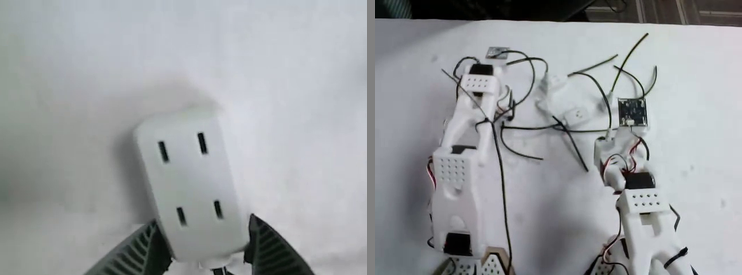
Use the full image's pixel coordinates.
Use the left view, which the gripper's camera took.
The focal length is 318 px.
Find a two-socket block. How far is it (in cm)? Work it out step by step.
Pixel: (185, 184)
Edge pixels: (152, 202), (232, 176)
Size in pixels = sqrt((232 - 152)^2 + (202 - 176)^2) = 84 px
Real size: about 2.7 cm
Distance from the camera = focal length * real size / size in pixels = 318 * 2.7 / 84 = 10.2 cm
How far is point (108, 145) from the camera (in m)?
0.10
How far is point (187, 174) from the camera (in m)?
0.10
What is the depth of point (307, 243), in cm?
12.0
